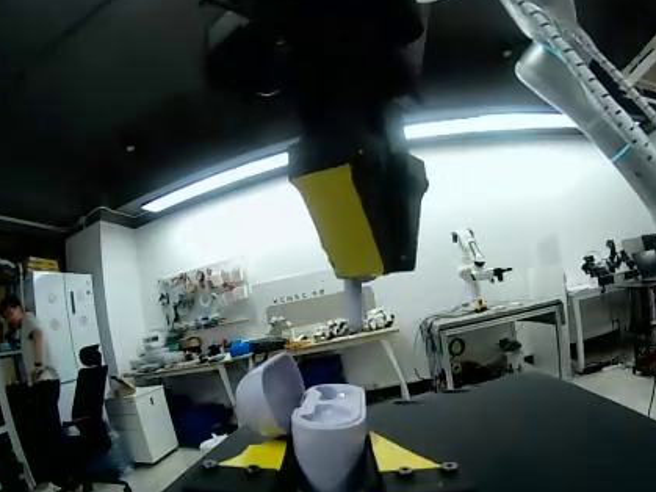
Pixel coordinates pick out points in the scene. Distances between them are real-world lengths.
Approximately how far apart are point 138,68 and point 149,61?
118 millimetres

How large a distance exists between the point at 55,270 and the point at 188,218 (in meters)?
1.651

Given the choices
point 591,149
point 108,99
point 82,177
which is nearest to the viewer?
point 108,99

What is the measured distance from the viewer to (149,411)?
2.156 meters

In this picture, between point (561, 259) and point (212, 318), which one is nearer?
point (561, 259)

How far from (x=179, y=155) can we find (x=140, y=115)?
0.709 m

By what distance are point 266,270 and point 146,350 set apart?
1583 millimetres

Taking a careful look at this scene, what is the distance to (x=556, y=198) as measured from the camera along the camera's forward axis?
286.7cm

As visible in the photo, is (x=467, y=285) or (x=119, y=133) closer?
(x=467, y=285)

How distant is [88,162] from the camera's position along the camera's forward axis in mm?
3076

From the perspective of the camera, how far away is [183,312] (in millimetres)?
3343

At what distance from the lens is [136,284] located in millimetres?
3487

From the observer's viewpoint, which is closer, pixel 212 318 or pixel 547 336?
pixel 547 336

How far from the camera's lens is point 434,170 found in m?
3.202

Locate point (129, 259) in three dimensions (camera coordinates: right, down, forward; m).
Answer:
(-2.386, 0.055, 3.478)

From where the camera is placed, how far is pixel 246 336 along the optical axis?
3.136 meters

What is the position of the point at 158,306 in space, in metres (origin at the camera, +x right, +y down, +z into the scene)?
(-1.965, 0.622, 3.436)

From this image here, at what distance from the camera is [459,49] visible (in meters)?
2.718

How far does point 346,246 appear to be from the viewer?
108mm

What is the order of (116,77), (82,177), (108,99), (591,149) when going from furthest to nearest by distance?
(82,177)
(591,149)
(108,99)
(116,77)

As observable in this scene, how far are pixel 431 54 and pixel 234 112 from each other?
6.776 ft

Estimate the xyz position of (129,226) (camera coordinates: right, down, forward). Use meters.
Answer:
(-2.482, -0.356, 3.634)

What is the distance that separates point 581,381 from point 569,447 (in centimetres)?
257.9
